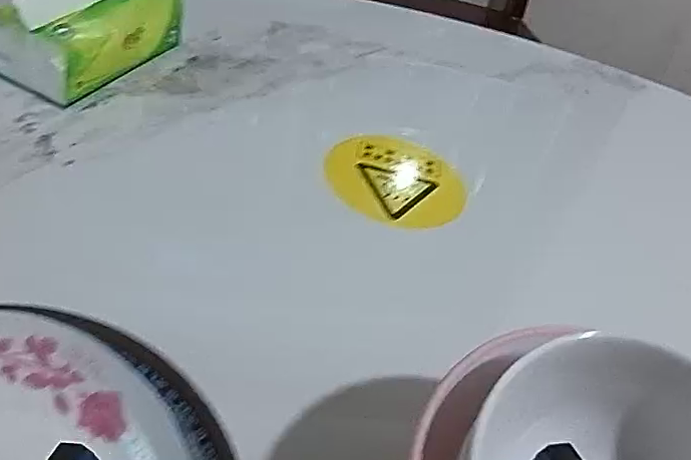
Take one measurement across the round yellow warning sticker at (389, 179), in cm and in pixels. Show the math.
Real size: about 9.7 cm
Opposite edges: (325, 158), (463, 204)
Size in pixels = sqrt((463 - 325)^2 + (204 - 158)^2) = 145 px
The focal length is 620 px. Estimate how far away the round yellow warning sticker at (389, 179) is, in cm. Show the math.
Depth = focal length * real size / size in pixels = 620 * 9.7 / 145 = 41.5 cm
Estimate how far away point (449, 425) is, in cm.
19.4
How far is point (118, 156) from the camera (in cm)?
37.3
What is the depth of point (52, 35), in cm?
36.6
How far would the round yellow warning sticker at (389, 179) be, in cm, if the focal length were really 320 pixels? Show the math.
Depth = focal length * real size / size in pixels = 320 * 9.7 / 145 = 21.4 cm
